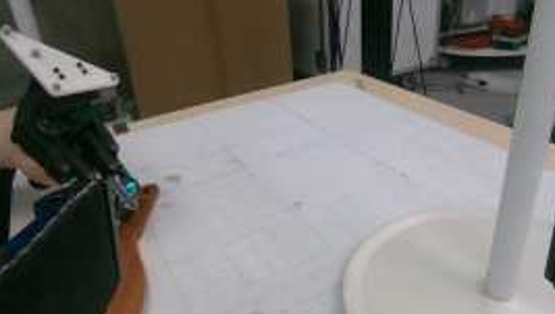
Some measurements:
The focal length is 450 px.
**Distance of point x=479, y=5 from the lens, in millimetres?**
3384

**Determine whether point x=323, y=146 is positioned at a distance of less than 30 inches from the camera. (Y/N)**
Y

